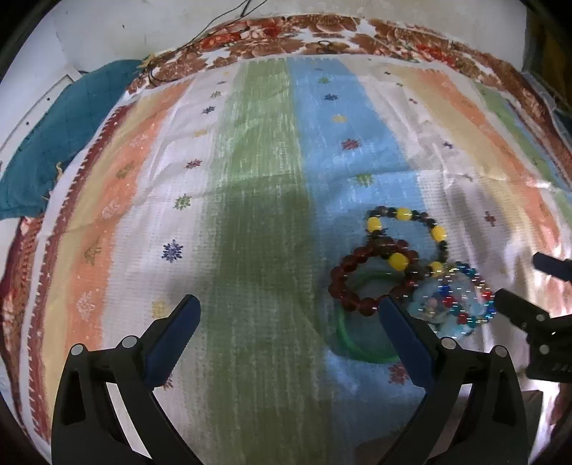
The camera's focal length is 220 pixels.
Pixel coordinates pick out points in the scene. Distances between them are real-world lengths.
Straight-line distance, pixel (417,294) to pixel (156,225): 24.9 cm.
From pixel (297,327) to pixel (405,109) it is 33.1 cm.
In this image, the depth of pixel (220,72) is roughly 37.6 cm.
Pixel (417,294) sits 14.0 cm from the camera.
Pixel (405,109) lies at roughly 26.1 cm from the camera.
In the real scene, pixel (257,248) and pixel (396,115) are separated by 26.5 cm, point to point.
The z-distance from the camera to pixel (297,327) is 15.1 cm.
